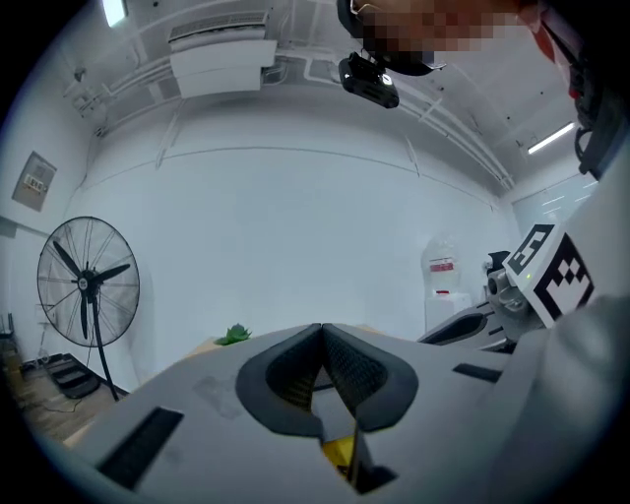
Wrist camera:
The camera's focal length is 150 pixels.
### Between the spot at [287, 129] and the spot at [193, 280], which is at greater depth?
spot at [287, 129]

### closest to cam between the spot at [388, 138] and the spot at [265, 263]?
spot at [265, 263]

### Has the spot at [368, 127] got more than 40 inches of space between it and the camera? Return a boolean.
true

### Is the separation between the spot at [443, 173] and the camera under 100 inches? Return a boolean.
true

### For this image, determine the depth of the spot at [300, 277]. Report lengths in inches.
35

